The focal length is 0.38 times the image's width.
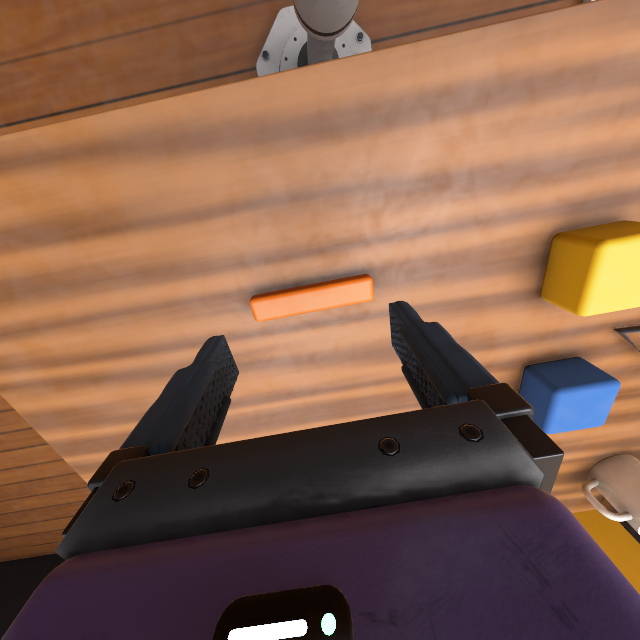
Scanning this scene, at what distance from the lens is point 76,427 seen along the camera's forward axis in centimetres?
38.1

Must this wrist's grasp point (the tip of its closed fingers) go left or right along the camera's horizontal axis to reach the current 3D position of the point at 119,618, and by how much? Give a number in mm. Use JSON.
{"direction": "left", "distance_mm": 24}

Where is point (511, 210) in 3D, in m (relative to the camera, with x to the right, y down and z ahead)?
(0.202, -0.115, 0.273)

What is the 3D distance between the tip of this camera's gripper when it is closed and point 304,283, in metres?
0.155

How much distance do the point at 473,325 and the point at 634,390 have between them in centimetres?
31.1

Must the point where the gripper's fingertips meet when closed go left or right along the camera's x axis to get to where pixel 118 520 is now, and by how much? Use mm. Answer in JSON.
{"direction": "left", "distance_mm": 36}

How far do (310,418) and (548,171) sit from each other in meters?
0.407

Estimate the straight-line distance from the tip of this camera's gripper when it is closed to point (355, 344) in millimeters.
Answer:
194

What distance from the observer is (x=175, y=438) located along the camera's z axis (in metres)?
0.087

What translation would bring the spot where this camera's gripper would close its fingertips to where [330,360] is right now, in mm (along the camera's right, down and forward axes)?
(20, 43, 195)

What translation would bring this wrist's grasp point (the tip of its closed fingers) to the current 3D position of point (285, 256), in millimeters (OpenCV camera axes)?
(-32, -81, 131)

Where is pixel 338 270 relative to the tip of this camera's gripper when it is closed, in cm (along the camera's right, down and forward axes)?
(2.7, -6.8, 14.1)

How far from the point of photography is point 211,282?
29.3 centimetres

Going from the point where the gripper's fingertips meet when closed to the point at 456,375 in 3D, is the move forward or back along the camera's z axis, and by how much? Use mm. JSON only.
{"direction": "back", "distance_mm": 68}

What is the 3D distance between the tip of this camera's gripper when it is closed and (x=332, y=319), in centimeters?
17.0

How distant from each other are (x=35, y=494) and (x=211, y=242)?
2.602 meters

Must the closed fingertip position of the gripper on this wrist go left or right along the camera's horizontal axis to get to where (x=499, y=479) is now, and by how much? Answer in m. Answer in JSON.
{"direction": "right", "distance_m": 0.038}

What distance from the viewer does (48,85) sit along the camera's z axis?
82.2cm

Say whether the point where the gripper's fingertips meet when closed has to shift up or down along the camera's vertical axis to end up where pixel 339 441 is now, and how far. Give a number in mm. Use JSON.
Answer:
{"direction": "down", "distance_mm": 17}

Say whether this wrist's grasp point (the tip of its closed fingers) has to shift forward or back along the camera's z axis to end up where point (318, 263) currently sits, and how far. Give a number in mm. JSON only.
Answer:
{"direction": "forward", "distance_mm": 136}
